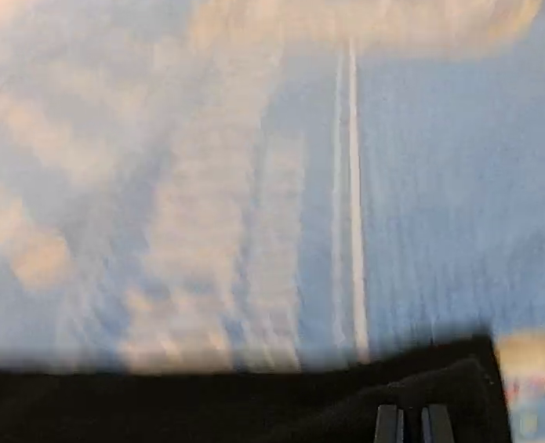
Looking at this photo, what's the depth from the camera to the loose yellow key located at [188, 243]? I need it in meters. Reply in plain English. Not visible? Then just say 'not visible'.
not visible

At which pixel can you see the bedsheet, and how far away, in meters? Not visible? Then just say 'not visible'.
[322, 132], 0.263 m

